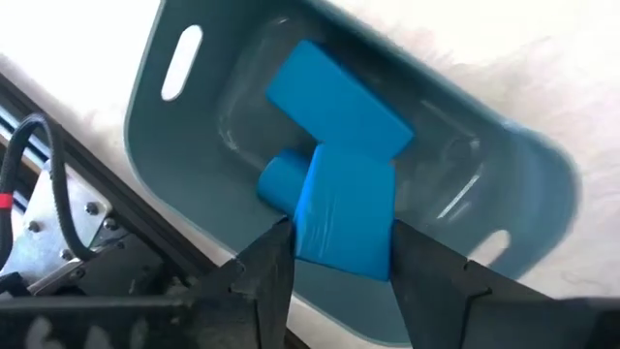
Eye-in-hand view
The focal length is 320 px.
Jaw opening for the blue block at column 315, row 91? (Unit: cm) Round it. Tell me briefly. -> The width across the blue block at column 315, row 91 works out to 3 centimetres.
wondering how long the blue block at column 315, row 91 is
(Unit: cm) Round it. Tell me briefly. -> Measured end to end, the blue block at column 315, row 91 is approximately 6 centimetres.
